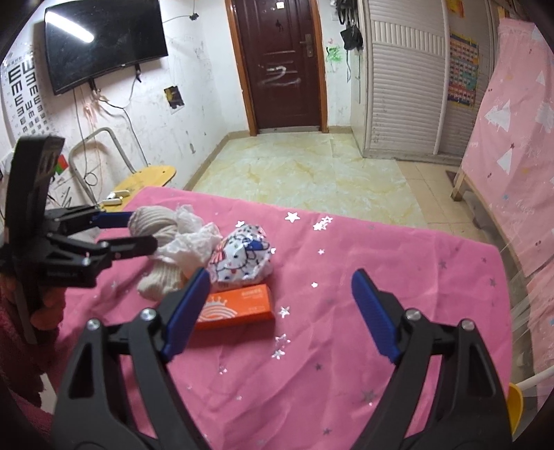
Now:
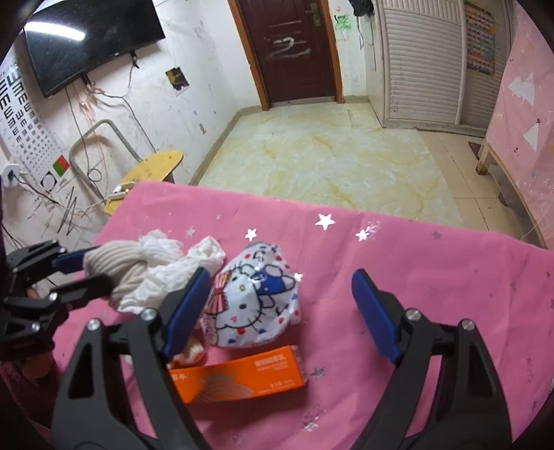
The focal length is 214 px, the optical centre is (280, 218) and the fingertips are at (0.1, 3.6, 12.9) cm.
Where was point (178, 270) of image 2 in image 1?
[199, 238]
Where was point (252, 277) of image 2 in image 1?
[242, 240]
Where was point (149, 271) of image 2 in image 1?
[178, 234]
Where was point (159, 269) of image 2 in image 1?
[186, 234]
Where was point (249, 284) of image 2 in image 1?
[241, 244]
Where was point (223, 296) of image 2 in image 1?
[223, 252]
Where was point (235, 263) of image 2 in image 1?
[231, 235]
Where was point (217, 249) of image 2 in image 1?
[217, 232]
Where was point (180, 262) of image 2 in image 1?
[200, 233]
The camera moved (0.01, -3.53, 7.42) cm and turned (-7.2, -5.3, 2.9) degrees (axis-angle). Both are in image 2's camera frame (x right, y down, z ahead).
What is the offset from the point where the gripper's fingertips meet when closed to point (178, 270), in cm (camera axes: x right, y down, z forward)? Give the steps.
In image 1: (199, 238)
Lens distortion: large, but it mostly cancels out here
Corrected for the turn = (199, 238) rotated by (7.2, 5.3, -2.9) degrees = (222, 214)
Shift in y = 214 − 270 = -56 px
Pixels from centre = 214 − 218 = -4 px
Depth = (focal length × move down − pixels from centre × move ahead) / shift = (214 × (-3.53) − (-4) × 7.42) / (-56) = (-755.42 − (-29.68)) / (-56) = -725.74 / (-56) = 13.0 cm
Right of the camera ≈ -7.0 cm
Down from the camera ≈ 3.5 cm
Offset = (right, down, depth) − fingertips = (-7.0, 3.5, 13.0) − (0.1, 3.6, 12.9) = (-7.1, -0.1, 0.1) cm
Between the fingers? no
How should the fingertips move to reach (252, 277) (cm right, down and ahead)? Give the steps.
In image 1: (242, 240)
Lens distortion: small
Corrected for the turn = (242, 240) rotated by (7.2, 5.3, -2.9) degrees = (263, 214)
Shift in y = 214 − 277 = -63 px
Pixels from centre = 214 − 218 = -4 px
Depth = (focal length × move down − pixels from centre × move ahead) / shift = (214 × (-3.53) − (-4) × 7.42) / (-63) = (-755.42 − (-29.68)) / (-63) = -725.74 / (-63) = 11.5 cm
Right of the camera ≈ -1.6 cm
Down from the camera ≈ 3.3 cm
Offset = (right, down, depth) − fingertips = (-1.6, 3.3, 11.5) − (0.1, 3.6, 12.9) = (-1.7, -0.3, -1.4) cm
Between the fingers? yes
